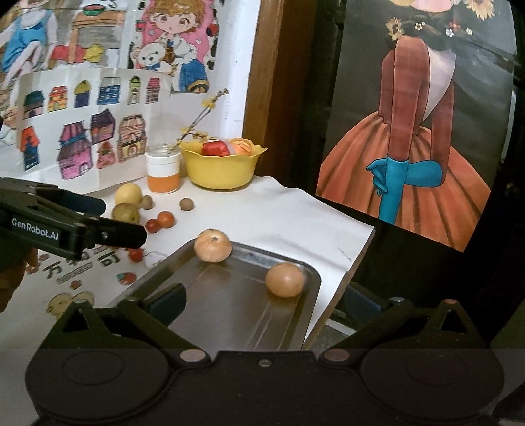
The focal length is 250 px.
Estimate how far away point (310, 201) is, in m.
0.602
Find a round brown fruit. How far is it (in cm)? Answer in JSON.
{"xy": [285, 278], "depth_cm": 29.2}
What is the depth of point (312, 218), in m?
0.522
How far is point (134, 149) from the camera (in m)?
0.482
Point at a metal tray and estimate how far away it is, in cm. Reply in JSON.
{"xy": [230, 312], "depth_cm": 27.1}
